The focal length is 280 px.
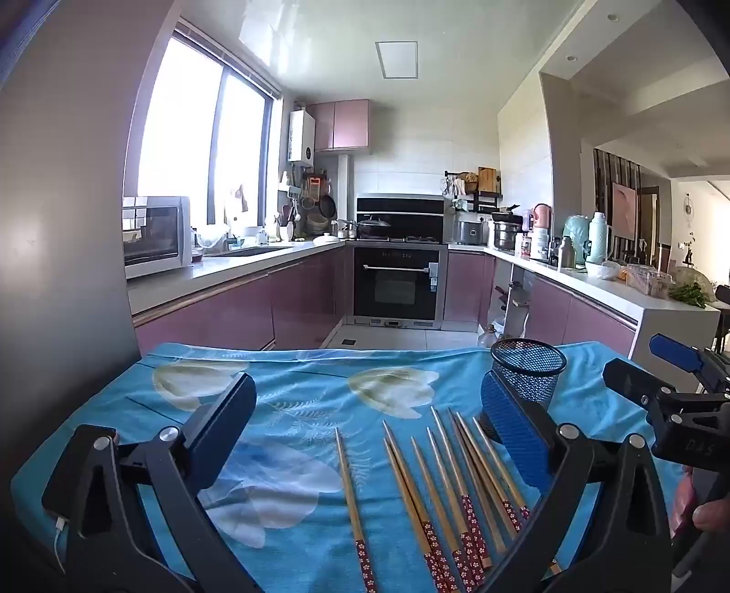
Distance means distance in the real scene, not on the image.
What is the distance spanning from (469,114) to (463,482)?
130.91 inches

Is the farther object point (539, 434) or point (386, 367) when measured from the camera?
point (386, 367)

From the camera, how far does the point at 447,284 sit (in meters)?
2.44

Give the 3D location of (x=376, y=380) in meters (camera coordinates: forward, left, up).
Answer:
(0.395, -0.013, -0.125)

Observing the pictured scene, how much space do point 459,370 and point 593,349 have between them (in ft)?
1.12

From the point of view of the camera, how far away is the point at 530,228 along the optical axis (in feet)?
5.72

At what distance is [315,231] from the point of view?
282.8 centimetres

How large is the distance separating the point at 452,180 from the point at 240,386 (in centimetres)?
301.4

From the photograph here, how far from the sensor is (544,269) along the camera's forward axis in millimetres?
1125

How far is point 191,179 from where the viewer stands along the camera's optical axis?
136.4 centimetres

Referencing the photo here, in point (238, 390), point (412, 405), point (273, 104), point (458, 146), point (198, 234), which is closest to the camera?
point (238, 390)

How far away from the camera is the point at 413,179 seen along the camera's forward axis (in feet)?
9.14

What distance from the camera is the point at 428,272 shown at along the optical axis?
7.975ft

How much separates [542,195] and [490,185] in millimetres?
1057

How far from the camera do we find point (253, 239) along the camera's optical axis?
191.7cm

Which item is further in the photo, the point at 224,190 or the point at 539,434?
the point at 224,190

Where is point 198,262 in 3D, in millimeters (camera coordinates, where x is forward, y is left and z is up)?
(1033, 720, 136)
